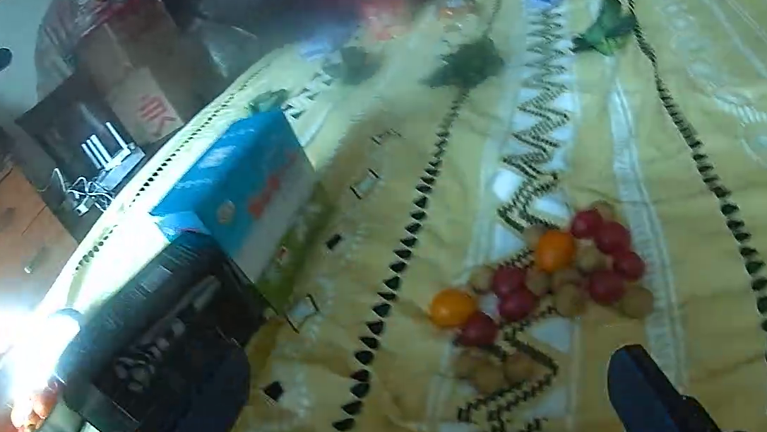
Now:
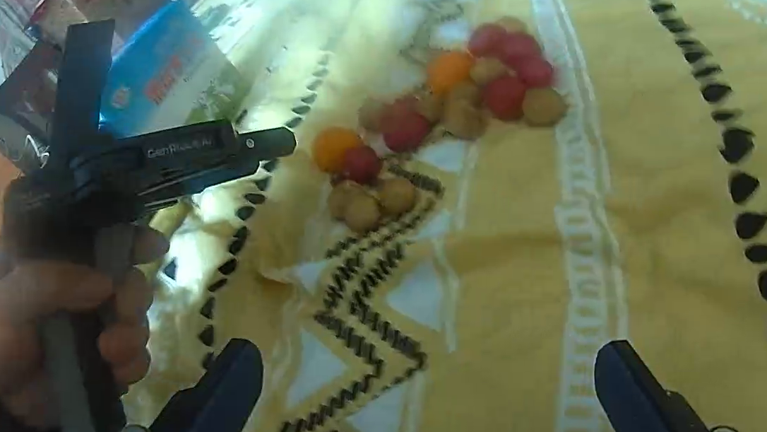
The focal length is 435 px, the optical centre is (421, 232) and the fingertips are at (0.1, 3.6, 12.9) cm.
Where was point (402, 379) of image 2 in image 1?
out of view
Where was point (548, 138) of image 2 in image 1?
[640, 330]
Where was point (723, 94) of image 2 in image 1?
out of view
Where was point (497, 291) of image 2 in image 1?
out of view
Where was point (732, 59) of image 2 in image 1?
out of view
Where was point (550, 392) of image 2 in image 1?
out of view
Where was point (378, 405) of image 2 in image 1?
out of view
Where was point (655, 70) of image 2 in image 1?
[724, 279]
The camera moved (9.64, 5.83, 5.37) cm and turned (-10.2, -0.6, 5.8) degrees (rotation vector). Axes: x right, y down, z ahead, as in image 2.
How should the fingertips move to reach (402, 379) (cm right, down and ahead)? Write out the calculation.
In image 1: out of view, so can't triangulate
Depth: about 18.8 cm
Right of the camera: about -0.9 cm
Down from the camera: about 6.6 cm
From the fingertips = (right, down, depth) - fingertips = (-0.9, 6.6, 18.8) - (0.1, 3.6, 12.9) = (-1.0, 3.0, 5.9) cm
Between the fingers? no
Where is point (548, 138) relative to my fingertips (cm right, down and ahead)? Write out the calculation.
In image 1: (640, 330)
Lens distortion: too large to triangulate
Depth: about 23.9 cm
Right of the camera: about 7.3 cm
Down from the camera: about -5.4 cm
From the fingertips = (right, down, depth) - fingertips = (7.3, -5.4, 23.9) - (0.1, 3.6, 12.9) = (7.2, -9.0, 11.0) cm
Between the fingers? no
